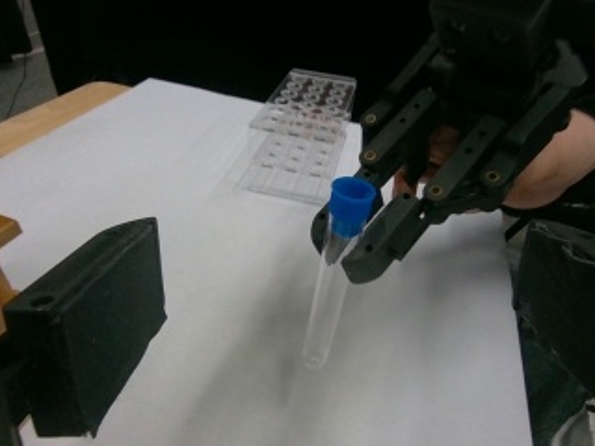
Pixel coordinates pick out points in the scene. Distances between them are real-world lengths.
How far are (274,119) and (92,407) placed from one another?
34.1cm

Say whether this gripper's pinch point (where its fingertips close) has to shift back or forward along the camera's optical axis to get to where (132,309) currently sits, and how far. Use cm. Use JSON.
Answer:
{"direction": "back", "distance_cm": 3.2}

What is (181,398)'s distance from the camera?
235mm

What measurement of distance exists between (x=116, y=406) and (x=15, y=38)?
8.567 feet

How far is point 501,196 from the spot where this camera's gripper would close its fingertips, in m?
0.088

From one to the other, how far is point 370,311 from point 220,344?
0.365 feet

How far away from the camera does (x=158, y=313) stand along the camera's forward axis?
9.2 centimetres

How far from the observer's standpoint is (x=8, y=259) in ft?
1.001

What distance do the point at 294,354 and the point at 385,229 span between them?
13.9 cm

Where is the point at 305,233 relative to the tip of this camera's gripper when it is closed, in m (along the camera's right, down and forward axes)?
(-0.003, 0.001, 0.249)

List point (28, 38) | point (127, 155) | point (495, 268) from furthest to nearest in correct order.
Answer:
point (28, 38) → point (127, 155) → point (495, 268)

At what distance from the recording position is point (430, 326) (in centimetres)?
29.3

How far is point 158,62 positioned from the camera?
4.076 feet

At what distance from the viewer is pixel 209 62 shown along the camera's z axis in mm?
1115

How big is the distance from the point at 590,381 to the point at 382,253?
3.71 inches

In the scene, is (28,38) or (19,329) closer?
(19,329)

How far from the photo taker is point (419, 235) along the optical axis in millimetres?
172

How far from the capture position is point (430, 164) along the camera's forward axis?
234 mm

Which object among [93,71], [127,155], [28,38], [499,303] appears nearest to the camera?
[499,303]

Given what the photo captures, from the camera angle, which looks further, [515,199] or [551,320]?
[515,199]

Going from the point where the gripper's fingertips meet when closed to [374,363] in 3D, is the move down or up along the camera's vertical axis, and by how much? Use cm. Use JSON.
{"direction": "down", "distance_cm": 8.5}

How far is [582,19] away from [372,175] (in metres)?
0.105

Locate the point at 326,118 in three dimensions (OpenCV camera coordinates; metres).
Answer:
(0.028, -0.102, 0.391)

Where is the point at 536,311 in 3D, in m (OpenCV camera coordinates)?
(0.049, 0.018, 0.083)

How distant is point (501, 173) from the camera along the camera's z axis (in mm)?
160

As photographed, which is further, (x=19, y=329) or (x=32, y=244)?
(x=32, y=244)

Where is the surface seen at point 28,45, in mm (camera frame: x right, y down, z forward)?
(-1485, -982, 2230)
